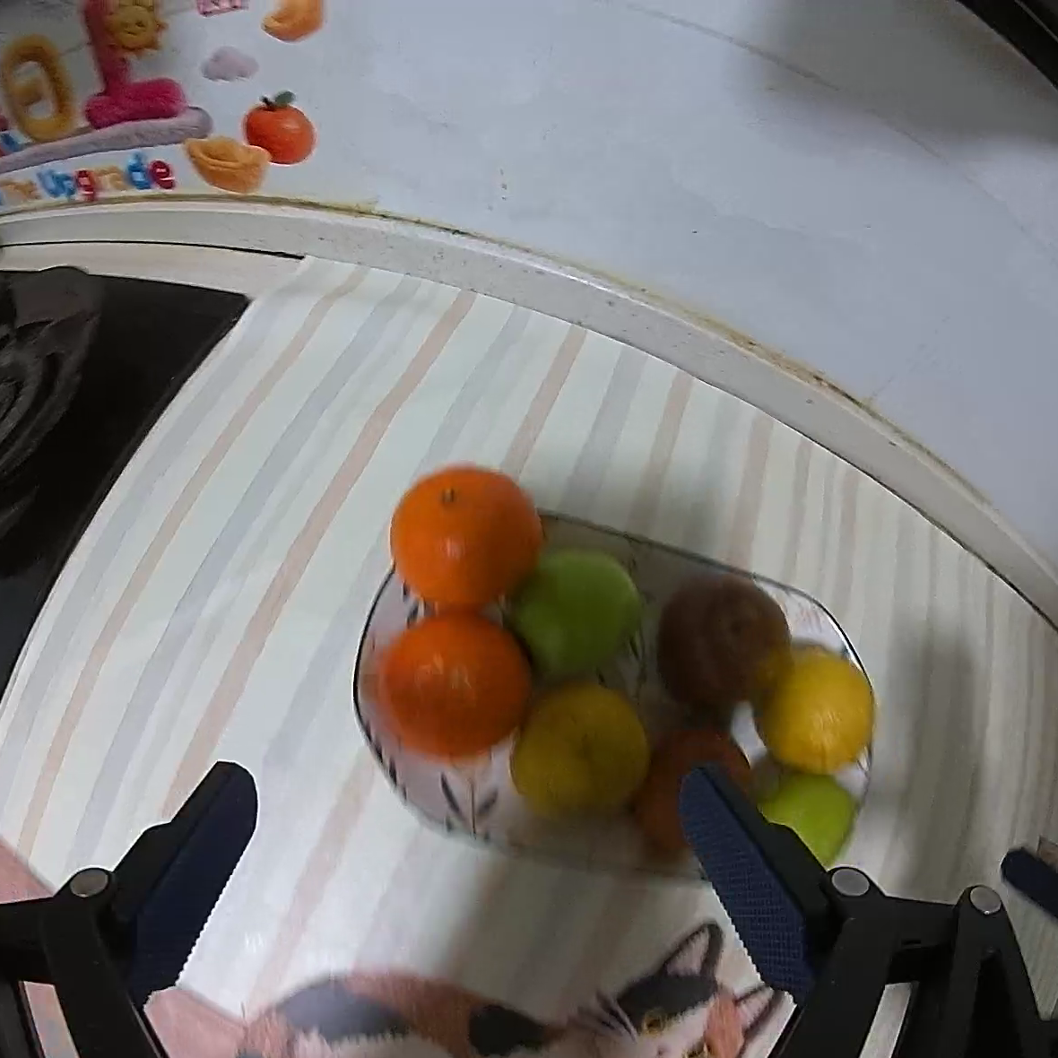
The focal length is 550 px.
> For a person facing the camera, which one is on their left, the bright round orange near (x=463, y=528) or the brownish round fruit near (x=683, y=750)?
The brownish round fruit
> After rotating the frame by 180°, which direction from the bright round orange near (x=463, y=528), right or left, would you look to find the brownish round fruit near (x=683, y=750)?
Left
